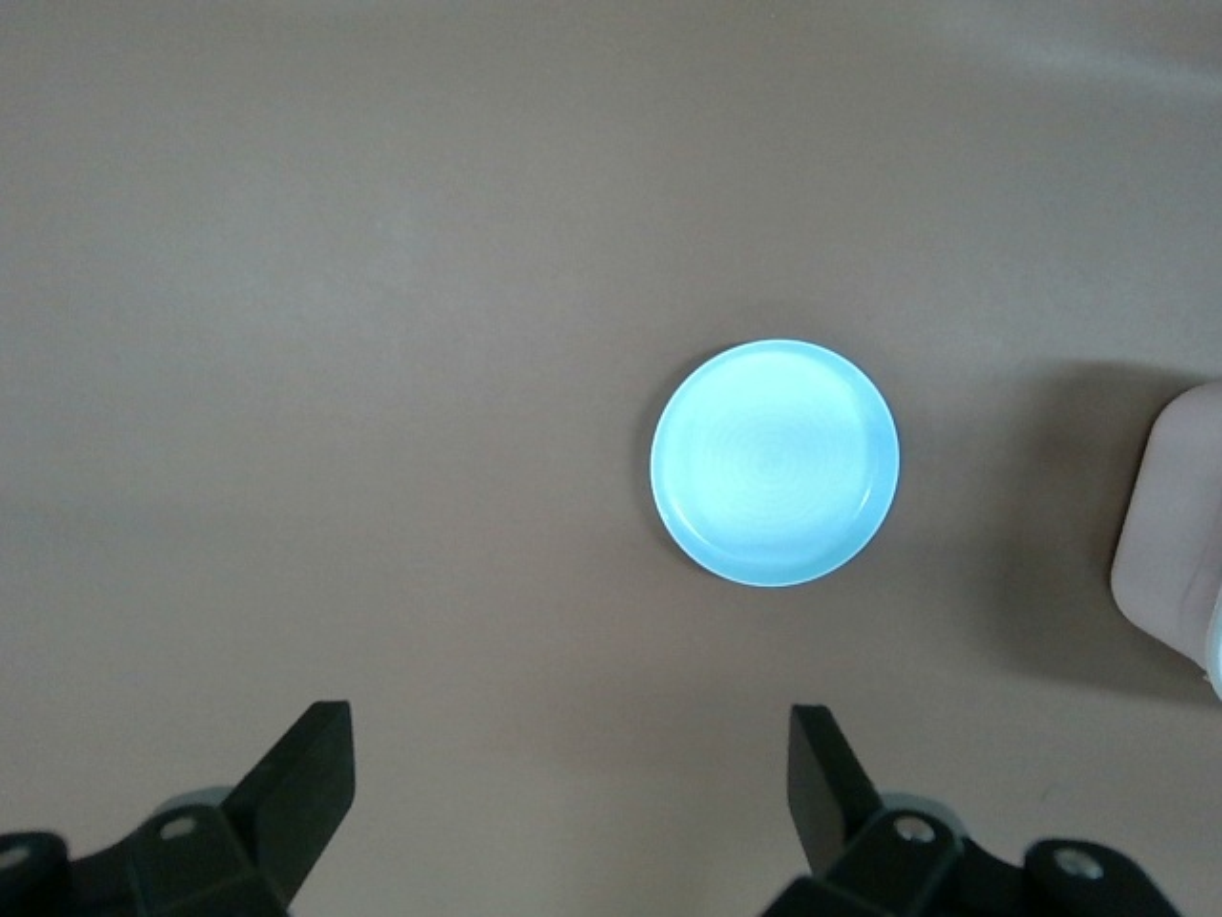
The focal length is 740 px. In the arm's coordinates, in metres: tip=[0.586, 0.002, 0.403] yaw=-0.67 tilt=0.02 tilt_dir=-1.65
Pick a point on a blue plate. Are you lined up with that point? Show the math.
Blue plate: at (774, 463)
Spot straight below the gripper: (597, 491)
Gap right in the picture ≈ 0.135 m
Gap up in the picture ≈ 0.020 m
Picture right, in the arm's axes = (cos(yaw), sin(yaw)) = (cos(-0.67), sin(-0.67)) = (0.784, -0.621)
Picture up, in the arm's axes = (-sin(yaw), cos(yaw)) = (0.621, 0.784)
Move = gap right × picture right + gap up × picture up = 0.135 × (0.784, -0.621) + 0.020 × (0.621, 0.784) = (0.118, -0.068) m
Target = tip + move = (0.586, 0.002) + (0.118, -0.068) = (0.704, -0.066) m
Length of the move = √(0.118² + (-0.068)²) = 0.136 m
Lined up (within 0.02 m)? 0.136 ≥ 0.02, so no
